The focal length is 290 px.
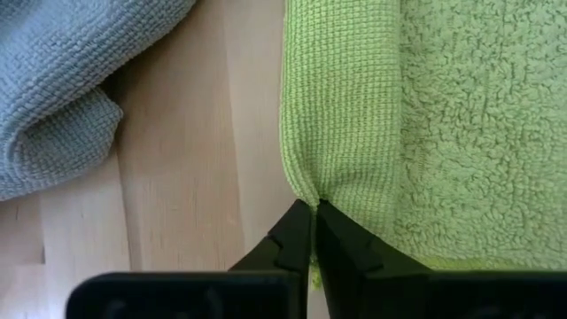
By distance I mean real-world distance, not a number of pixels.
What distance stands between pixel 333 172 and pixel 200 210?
5.4 centimetres

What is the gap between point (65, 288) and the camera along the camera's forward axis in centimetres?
11.9

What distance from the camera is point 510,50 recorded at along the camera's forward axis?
0.322ft

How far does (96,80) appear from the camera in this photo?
0.10 m

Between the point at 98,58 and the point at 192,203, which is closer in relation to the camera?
the point at 98,58

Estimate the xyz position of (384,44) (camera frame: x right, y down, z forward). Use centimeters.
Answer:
(3.3, -4.0, 9.7)

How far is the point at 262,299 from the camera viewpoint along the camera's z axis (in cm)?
3.5

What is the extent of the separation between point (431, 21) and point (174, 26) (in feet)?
0.32

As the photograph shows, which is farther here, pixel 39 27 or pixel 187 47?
pixel 187 47

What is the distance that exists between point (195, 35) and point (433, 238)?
11.8 cm

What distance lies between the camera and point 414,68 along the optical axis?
4.05 inches

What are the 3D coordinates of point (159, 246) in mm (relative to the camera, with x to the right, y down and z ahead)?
(-51, 34, 115)

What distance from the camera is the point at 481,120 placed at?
0.10m

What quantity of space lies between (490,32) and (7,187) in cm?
17.3

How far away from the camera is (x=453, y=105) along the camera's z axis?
10.1 cm

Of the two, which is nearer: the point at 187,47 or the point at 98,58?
the point at 98,58

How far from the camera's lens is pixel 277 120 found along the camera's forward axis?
0.11 meters
